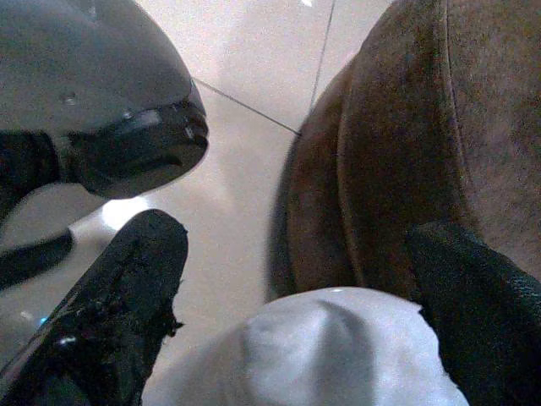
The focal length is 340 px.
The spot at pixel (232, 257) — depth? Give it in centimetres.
49.9 cm.
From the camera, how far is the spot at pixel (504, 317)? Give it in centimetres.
6.3 cm.
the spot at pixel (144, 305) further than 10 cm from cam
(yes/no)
No.
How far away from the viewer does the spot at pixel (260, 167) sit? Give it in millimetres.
566 mm.
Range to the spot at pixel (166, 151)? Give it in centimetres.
18.4 cm.
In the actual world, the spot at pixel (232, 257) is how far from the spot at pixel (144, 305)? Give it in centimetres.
43.4 cm.
